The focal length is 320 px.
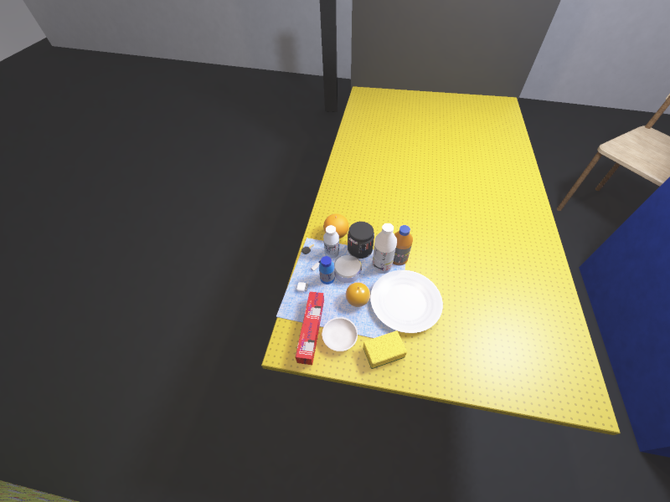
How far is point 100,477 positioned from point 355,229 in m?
1.38

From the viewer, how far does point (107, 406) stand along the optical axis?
1.41 meters

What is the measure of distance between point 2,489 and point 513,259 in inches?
73.73

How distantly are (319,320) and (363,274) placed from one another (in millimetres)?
209

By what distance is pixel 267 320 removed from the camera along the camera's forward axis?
5.402 ft

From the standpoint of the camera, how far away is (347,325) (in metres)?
0.88

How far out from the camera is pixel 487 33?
56.91 inches

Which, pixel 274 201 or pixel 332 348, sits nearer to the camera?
pixel 332 348

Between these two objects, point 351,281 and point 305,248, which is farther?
point 305,248

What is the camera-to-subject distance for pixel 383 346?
806mm

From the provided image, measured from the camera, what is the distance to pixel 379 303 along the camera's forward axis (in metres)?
0.91

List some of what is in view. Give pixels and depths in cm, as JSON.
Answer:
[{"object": "bottle", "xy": [331, 242], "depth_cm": 96.5}, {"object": "plate", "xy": [406, 301], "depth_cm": 92.2}]

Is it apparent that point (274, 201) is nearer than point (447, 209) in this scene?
No

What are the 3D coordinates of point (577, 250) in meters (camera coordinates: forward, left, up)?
(1.874, -1.408, 0.002)

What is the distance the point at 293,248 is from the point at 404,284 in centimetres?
107.9

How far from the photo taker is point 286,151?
253.0cm

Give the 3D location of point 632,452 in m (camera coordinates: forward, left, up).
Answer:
(1.263, -1.166, -0.789)

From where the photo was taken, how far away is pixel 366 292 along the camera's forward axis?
883 mm
